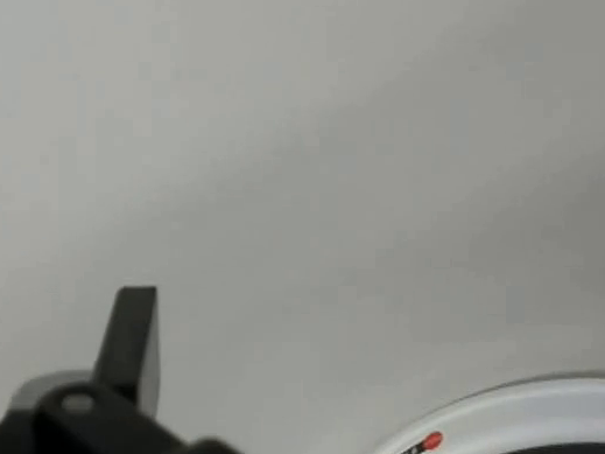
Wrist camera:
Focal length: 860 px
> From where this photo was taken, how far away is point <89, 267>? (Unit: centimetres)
37.2 cm.
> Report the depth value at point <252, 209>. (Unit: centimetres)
35.3 cm.
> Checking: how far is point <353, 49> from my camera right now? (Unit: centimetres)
31.8 cm.
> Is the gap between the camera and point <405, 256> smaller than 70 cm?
Yep.
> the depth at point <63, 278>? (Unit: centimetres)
37.5 cm.
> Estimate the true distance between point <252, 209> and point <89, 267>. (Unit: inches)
3.1 in.
